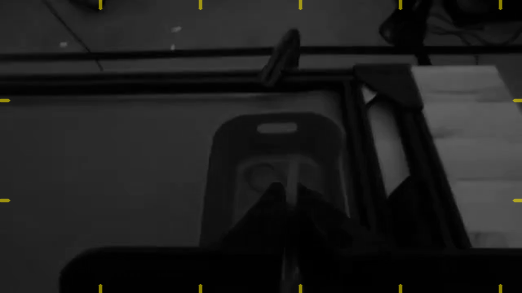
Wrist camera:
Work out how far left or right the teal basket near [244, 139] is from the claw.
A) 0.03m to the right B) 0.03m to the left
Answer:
B
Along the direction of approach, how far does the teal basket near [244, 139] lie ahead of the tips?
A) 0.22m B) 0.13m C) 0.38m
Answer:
B
